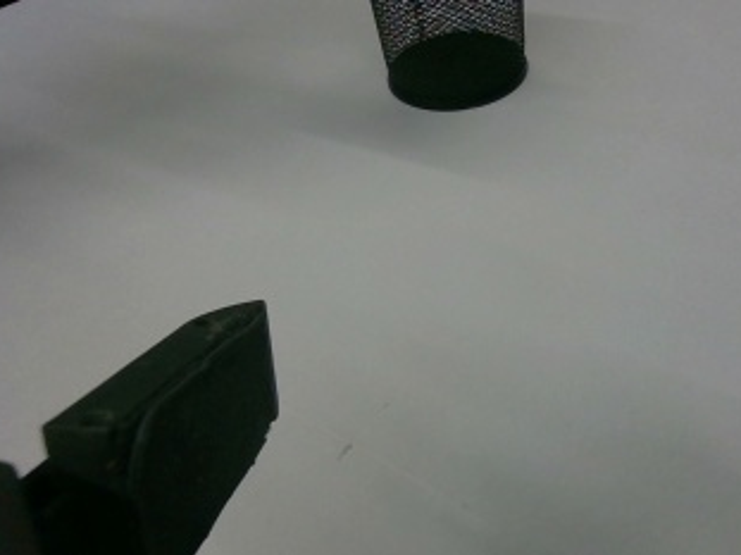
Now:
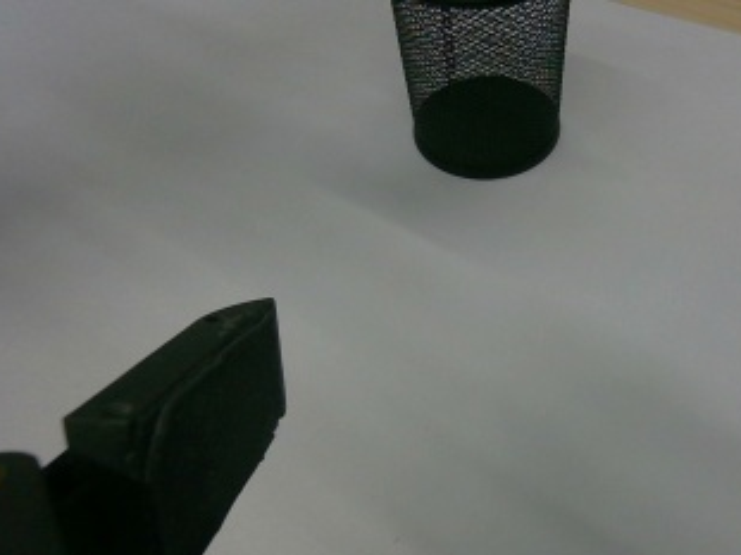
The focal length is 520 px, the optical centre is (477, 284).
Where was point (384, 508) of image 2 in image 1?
[369, 384]
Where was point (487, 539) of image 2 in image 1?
[478, 401]
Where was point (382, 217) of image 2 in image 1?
[358, 150]
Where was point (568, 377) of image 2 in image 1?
[551, 256]
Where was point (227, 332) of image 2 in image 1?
on the gripper
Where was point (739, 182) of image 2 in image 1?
[703, 90]
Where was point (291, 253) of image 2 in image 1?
[270, 186]
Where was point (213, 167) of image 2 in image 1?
[192, 129]
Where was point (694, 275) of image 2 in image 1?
[668, 164]
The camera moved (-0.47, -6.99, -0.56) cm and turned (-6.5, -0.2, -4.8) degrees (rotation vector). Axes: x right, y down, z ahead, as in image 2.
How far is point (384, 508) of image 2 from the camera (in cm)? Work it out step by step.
Match in image 1: (369, 384)
Lens distortion: small
Corrected for the turn = (369, 384) rotated by (6.5, 0.2, 4.8) degrees = (367, 315)
Disparity in y = 315 - 508 = -193 px
Pixels from centre = 315 - 284 = 31 px
Depth = (focal length · move down - pixels from centre · move ahead) / disparity = (520 · (-6.99) - 31 · (-0.56)) / (-193) = (-3634.8 - (-17.36)) / (-193) = -3617.44 / (-193) = 18.7 cm
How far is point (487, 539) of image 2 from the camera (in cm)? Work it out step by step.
Match in image 1: (478, 401)
Lens distortion: small
Corrected for the turn = (478, 401) rotated by (6.5, 0.2, 4.8) degrees = (473, 340)
Disparity in y = 340 - 539 = -199 px
Pixels from centre = 340 - 284 = 56 px
Depth = (focal length · move down - pixels from centre · move ahead) / disparity = (520 · (-6.99) - 56 · (-0.56)) / (-199) = (-3634.8 - (-31.36)) / (-199) = -3603.44 / (-199) = 18.1 cm
